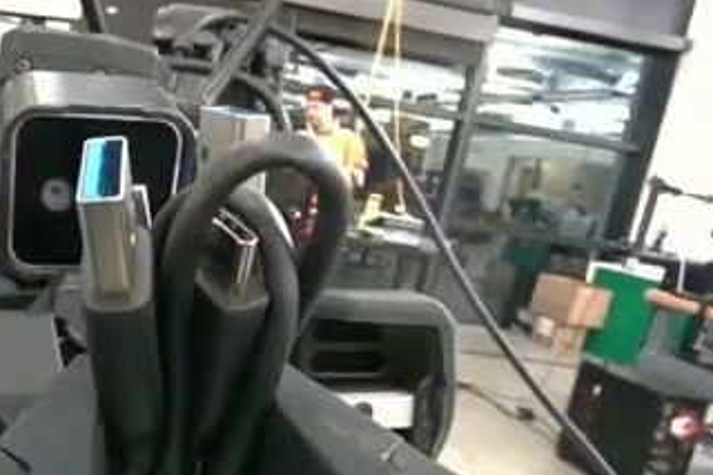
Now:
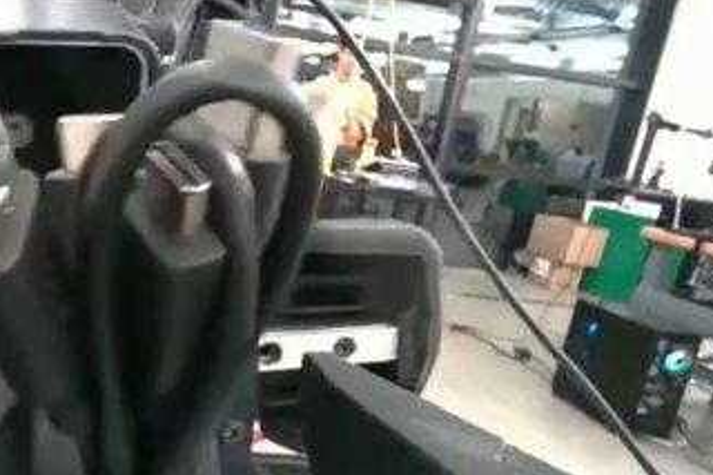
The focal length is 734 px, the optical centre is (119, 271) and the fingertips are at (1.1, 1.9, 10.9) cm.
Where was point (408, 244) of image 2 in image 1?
[427, 315]
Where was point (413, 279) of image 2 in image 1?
[430, 349]
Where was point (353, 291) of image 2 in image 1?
[371, 357]
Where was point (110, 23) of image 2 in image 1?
[150, 100]
